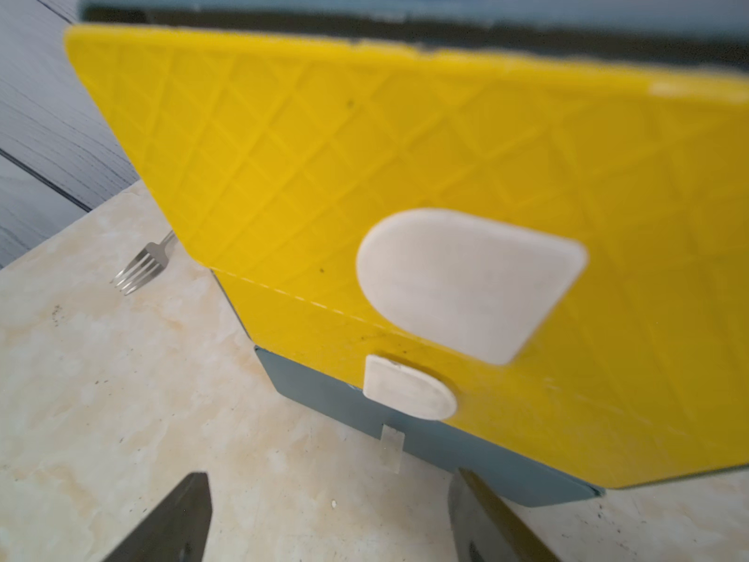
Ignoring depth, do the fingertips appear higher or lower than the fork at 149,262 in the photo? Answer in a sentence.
The fingertips are lower in the photo.

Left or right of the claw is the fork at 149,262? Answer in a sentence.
With the gripper as reference, the fork at 149,262 sits to the left.

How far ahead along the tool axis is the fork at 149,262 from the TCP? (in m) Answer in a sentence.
Projected onto the approach axis, the distance from the fingertips to the fork at 149,262 comes to 0.243 m.

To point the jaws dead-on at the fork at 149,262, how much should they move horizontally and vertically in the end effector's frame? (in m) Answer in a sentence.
In the gripper frame, pointing the fingers straight at the fork at 149,262 calls for a shift of 0.192 m to the left and 0.027 m down.

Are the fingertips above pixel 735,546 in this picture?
Yes.

